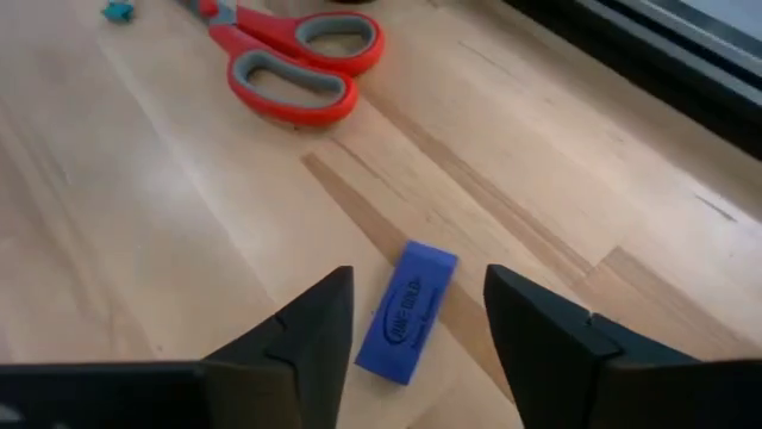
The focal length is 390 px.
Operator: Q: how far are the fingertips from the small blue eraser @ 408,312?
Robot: About 3.3 cm
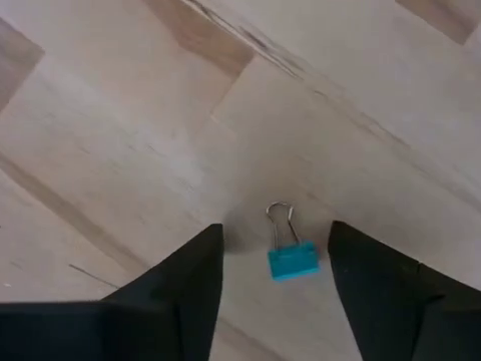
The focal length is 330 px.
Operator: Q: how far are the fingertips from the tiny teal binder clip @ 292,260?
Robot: About 0.9 cm
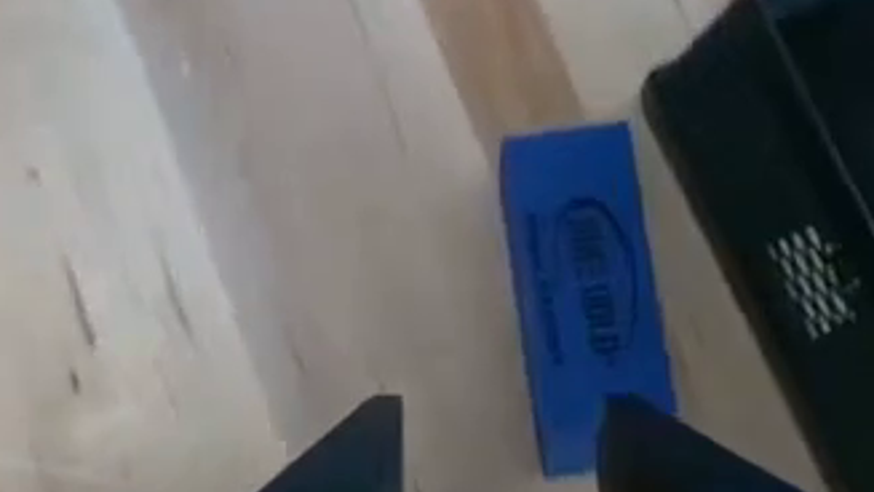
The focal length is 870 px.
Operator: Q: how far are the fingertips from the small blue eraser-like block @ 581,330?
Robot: About 2.0 cm
